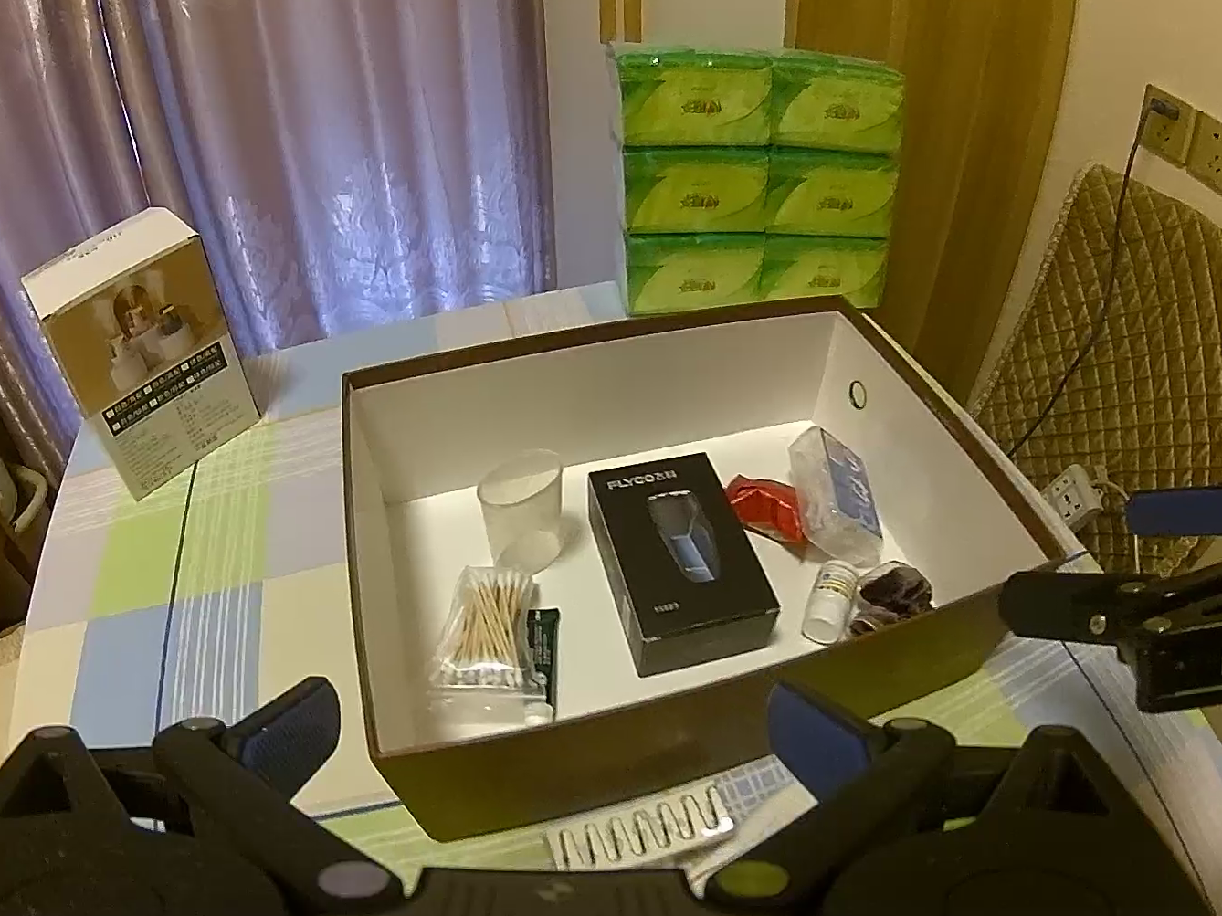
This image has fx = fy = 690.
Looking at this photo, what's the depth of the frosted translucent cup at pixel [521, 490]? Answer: 392 mm
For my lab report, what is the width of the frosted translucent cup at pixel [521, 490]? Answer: 45 mm
